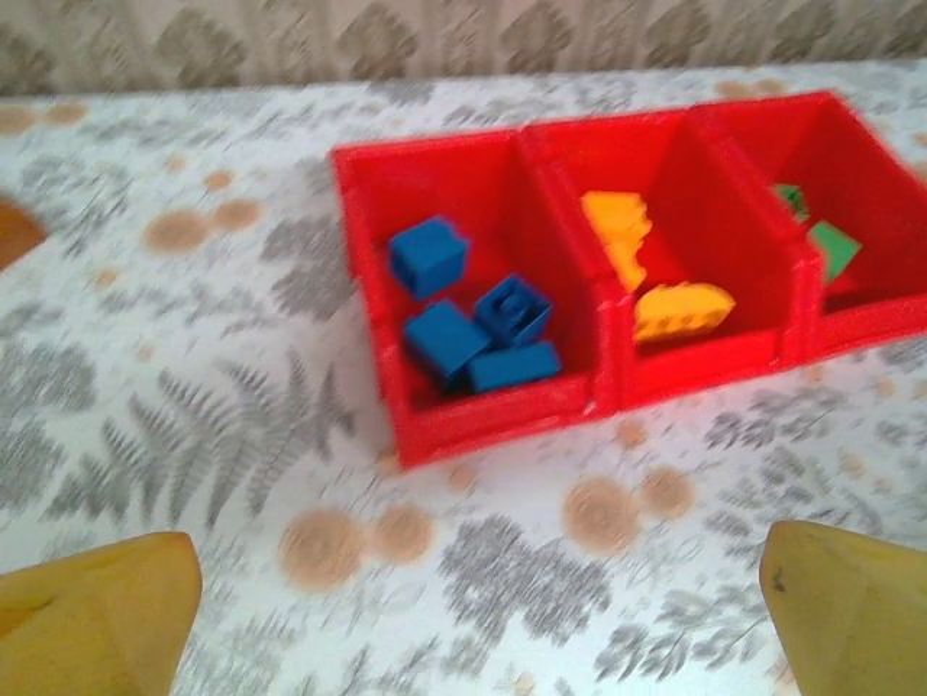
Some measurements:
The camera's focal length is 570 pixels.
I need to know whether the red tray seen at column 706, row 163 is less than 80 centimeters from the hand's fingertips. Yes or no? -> Yes.
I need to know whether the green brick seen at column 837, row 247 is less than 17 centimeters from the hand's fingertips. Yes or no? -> No.
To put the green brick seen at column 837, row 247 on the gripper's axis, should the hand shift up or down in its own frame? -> Down.
